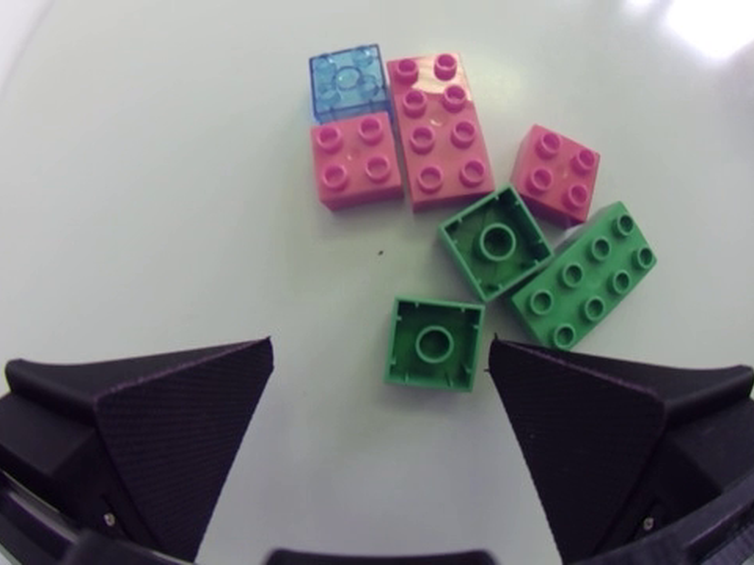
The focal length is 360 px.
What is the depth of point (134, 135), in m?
0.17
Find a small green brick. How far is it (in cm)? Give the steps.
Location: (434, 324)
Endpoints: (391, 338), (478, 349)
Apparent size = √((478 − 391)² + (349 − 338)²) = 88 px
Physical size ≈ 3.1 cm
Depth = focal length × physical size ÷ apparent size = 360 × 3.1 ÷ 88 = 12.7 cm
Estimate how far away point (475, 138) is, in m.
0.12
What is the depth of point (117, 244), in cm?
16.1
